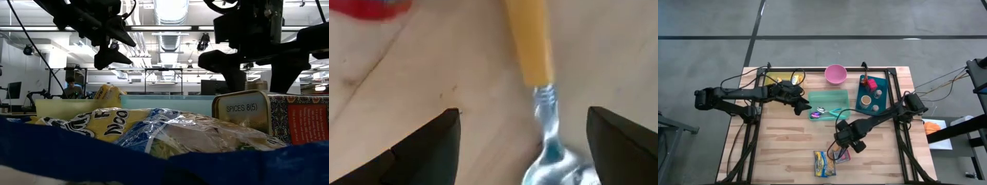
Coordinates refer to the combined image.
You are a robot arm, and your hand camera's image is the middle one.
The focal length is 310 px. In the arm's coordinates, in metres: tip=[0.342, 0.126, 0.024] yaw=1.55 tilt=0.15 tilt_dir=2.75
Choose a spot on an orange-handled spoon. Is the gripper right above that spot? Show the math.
Orange-handled spoon: at (526, 45)
Going straight down, the gripper lands at: (521, 98)
Gap right in the picture ≈ 0.001 m
Gap up in the picture ≈ 0.024 m
Picture right, in the arm's axes = (cos(yaw), sin(yaw)) = (cos(1.55), sin(1.55)) = (0.021, 1.000)
Picture up, in the arm's axes = (-sin(yaw), cos(yaw)) = (-1.000, 0.021)
Move = gap right * picture right + gap up * picture up = 0.001 * (0.021, 1.000) + 0.024 * (-1.000, 0.021) = (-0.024, 0.002) m
Goal = tip + move = (0.342, 0.126) + (-0.024, 0.002) = (0.318, 0.128) m
Distance to move = sqrt((-0.024)^2 + 0.002^2) = 0.024 m
Lined up (within 0.02 m)? 0.024 >= 0.02, so no
